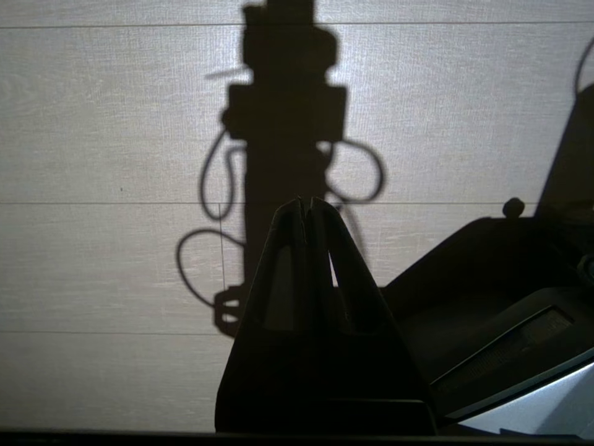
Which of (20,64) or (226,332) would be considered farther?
(226,332)

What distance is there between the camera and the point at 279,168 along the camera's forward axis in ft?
1.547

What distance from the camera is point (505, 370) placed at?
31.9cm

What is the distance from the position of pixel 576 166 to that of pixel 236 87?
1.318ft

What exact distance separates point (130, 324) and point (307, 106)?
14.84 inches

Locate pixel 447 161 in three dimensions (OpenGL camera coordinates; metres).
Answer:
(0.173, 0.071, -0.477)

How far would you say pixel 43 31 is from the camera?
1.334 feet

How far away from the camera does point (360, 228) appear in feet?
1.655

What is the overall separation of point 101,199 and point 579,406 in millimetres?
502

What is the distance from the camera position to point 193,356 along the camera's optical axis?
0.567 m

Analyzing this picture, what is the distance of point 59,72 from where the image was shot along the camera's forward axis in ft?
1.384

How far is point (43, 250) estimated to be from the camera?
1.640 feet

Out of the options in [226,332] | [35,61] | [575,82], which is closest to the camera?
[35,61]

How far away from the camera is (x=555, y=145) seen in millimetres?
476

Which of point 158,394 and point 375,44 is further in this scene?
point 158,394

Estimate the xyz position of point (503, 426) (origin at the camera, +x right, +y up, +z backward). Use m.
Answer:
(0.156, -0.155, -0.312)

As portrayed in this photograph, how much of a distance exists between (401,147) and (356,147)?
0.053 m

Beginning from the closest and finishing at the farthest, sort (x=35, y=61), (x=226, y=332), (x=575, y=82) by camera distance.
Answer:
(x=35, y=61)
(x=575, y=82)
(x=226, y=332)

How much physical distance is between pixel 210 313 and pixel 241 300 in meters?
0.048

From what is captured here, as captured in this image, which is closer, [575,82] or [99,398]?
[575,82]

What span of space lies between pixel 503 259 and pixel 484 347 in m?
0.212

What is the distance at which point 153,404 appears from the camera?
600 millimetres

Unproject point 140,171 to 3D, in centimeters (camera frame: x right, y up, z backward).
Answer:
(-18.6, 6.1, -46.6)
